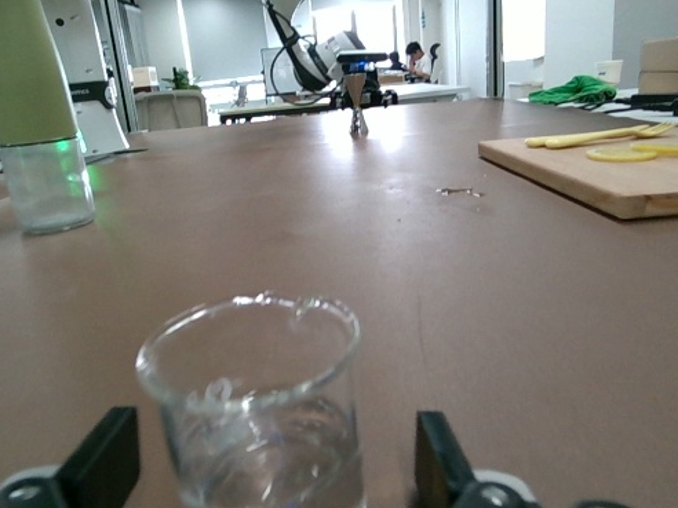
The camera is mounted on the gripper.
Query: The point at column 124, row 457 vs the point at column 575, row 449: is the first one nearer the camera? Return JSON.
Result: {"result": true}
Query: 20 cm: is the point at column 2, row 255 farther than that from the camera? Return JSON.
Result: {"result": true}
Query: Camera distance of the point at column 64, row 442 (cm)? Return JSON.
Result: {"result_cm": 18.3}
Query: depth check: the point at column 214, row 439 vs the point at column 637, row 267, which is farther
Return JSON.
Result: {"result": "point at column 637, row 267"}
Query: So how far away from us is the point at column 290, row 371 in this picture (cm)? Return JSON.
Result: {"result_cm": 21.1}
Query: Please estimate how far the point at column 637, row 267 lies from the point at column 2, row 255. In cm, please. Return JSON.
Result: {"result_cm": 45.3}
